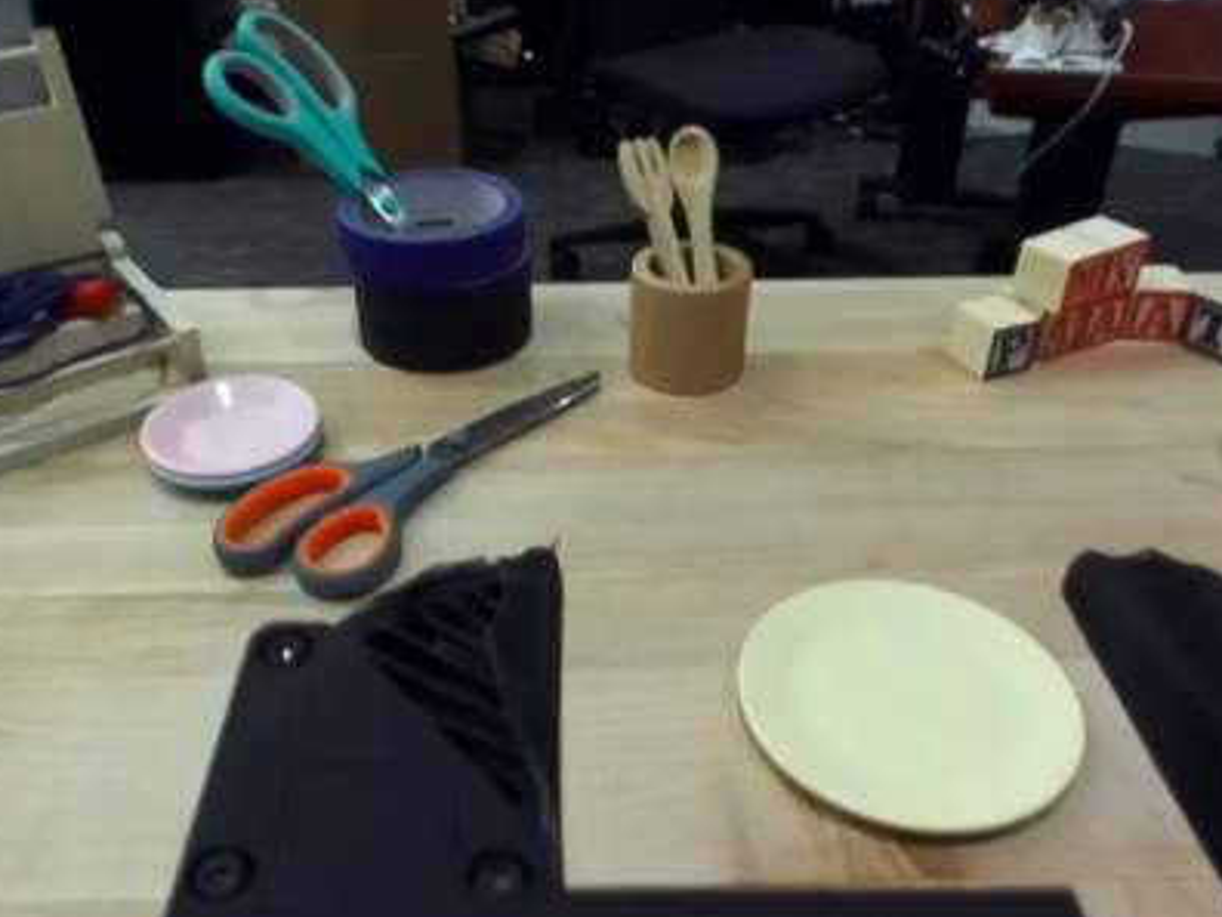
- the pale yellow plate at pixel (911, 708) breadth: 11.5 cm.
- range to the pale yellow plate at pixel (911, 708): 38.6 cm.
